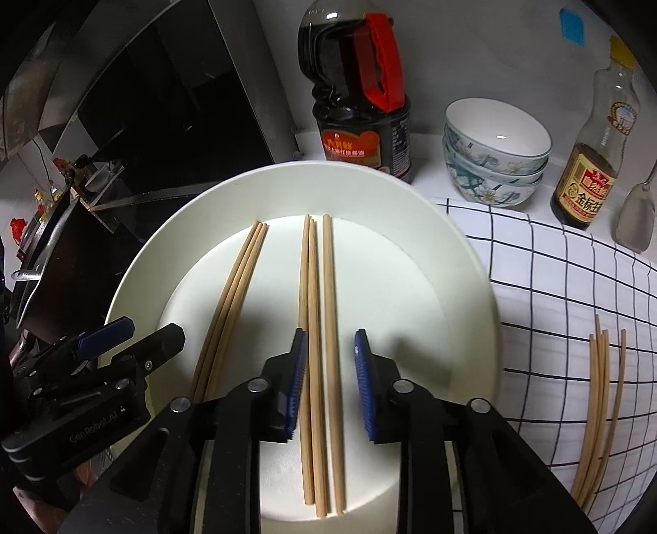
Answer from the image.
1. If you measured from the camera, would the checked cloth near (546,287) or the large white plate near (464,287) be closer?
The large white plate.
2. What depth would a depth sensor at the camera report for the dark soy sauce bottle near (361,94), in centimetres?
18.1 cm.
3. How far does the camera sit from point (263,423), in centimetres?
6.8 cm.
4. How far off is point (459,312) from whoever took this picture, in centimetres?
14.2 cm.
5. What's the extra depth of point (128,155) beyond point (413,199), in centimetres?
17.1 cm.
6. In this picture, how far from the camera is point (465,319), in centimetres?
13.4 cm.
